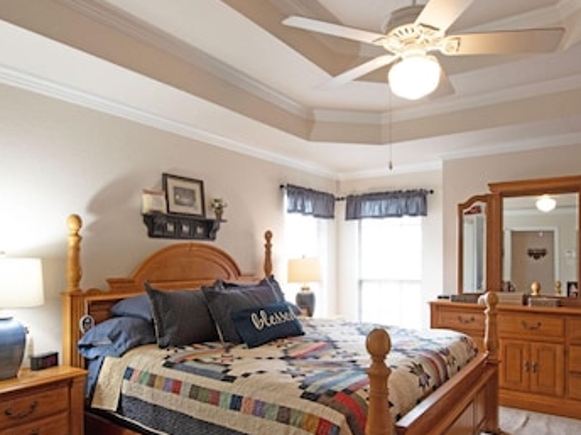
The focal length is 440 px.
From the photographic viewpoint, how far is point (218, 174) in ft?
14.0

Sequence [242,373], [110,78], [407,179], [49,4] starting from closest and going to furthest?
[242,373], [49,4], [110,78], [407,179]

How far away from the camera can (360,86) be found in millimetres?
3863

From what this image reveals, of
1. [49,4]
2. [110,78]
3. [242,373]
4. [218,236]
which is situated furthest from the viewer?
[218,236]

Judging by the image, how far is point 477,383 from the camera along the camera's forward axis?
108 inches

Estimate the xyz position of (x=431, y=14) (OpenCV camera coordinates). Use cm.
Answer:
(61, -85, 192)

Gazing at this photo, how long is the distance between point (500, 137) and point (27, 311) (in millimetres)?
4136

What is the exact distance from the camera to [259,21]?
2.84 meters

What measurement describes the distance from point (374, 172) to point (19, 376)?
429cm

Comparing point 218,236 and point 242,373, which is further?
point 218,236

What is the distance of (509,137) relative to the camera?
4159 mm

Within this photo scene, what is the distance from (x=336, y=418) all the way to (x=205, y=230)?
2668 mm

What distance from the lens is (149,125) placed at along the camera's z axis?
3.69 meters

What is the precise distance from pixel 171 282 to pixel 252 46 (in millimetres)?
1922

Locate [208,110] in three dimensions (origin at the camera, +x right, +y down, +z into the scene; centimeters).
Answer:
(-63, -82, 359)

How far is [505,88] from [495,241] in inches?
58.1

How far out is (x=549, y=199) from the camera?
13.5 feet

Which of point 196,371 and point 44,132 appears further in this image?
point 44,132

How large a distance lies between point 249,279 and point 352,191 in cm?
210

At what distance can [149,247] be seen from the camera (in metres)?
3.63

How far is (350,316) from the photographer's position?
5.69 meters

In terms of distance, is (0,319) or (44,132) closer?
(0,319)

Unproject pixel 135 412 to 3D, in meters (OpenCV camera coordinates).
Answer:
(-0.87, 1.12, 2.44)
